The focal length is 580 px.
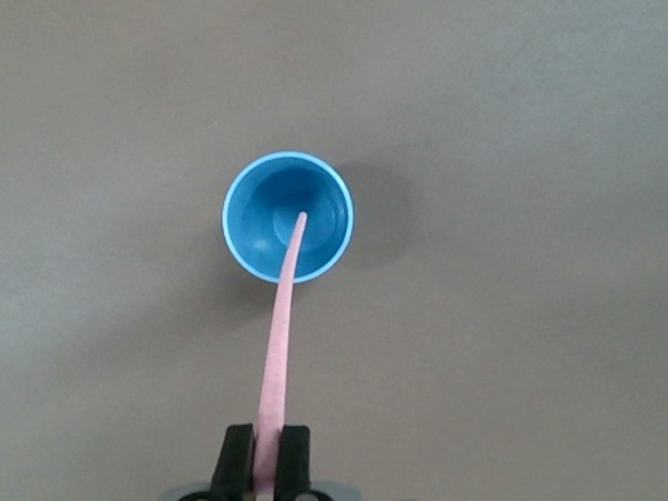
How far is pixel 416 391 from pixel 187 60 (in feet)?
1.025

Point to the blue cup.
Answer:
(289, 217)

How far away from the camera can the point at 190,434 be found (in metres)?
0.460

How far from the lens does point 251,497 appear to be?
0.467 ft

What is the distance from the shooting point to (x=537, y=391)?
445mm

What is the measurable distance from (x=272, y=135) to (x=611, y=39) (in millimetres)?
260

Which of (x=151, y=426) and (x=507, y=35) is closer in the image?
(x=507, y=35)

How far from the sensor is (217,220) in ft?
1.479

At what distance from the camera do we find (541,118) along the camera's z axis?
0.435 meters

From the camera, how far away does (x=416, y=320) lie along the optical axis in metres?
0.447

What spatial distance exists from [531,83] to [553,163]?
62mm

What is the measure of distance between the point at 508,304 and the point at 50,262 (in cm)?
36.5

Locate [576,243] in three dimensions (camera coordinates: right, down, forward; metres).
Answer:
(0.180, -0.006, 0.438)

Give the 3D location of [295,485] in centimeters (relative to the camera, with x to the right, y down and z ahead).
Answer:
(-0.9, 5.1, 12.6)

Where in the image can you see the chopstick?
[280,350]

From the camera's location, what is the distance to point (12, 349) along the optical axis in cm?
46.5

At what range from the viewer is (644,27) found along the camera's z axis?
0.428 meters
